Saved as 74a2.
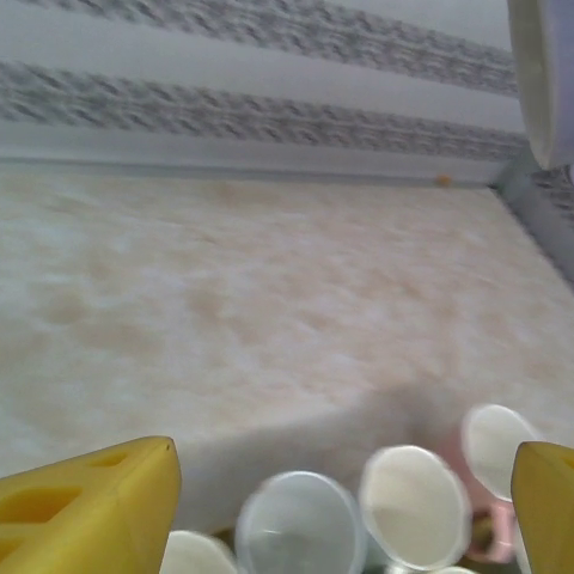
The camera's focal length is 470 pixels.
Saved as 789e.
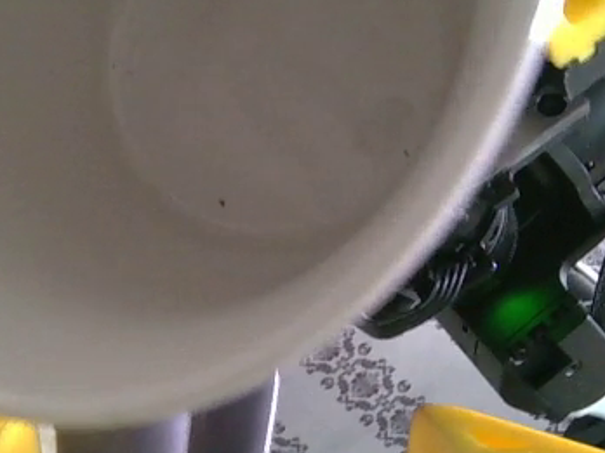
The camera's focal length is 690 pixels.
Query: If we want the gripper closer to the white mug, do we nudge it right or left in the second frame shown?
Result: left
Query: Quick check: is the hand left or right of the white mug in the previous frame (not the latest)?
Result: left
